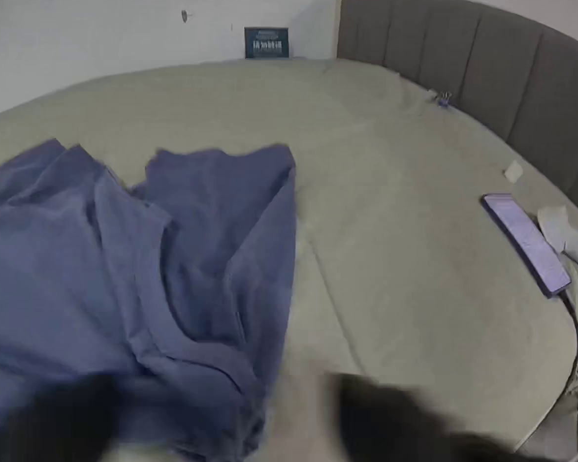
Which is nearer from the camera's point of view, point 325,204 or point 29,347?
point 29,347

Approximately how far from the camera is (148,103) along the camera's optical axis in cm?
47.1

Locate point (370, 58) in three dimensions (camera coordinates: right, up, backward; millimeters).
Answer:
(296, 569, -812)

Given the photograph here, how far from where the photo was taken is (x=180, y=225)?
0.807 ft

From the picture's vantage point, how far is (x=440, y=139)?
16.91 inches

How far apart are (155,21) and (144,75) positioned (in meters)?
0.27

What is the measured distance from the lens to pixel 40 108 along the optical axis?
1.759 feet

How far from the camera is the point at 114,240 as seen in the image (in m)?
0.21

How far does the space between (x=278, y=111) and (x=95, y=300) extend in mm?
385

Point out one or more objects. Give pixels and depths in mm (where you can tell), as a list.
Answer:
- shirt (234, 445): 133 mm
- white cloth (569, 232)
- phone (525, 245)
- grey headboard (525, 75)

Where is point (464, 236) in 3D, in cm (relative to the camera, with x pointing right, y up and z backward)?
(19.4, -0.3, -27.5)

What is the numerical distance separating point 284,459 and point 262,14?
4.061ft

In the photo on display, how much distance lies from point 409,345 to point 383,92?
572 millimetres

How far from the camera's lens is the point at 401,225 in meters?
0.27

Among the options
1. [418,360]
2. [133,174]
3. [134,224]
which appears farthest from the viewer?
[133,174]

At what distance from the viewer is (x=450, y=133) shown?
45.4 cm

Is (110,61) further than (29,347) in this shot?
Yes

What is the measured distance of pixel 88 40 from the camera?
67.9 cm
